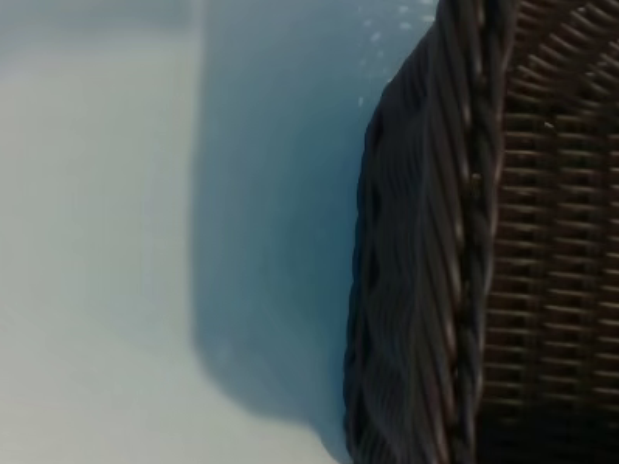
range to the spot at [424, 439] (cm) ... 18.1
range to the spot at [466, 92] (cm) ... 18.5
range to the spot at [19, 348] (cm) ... 23.8
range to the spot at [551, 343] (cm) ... 29.8
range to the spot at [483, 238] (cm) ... 18.3
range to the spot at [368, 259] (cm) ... 27.0
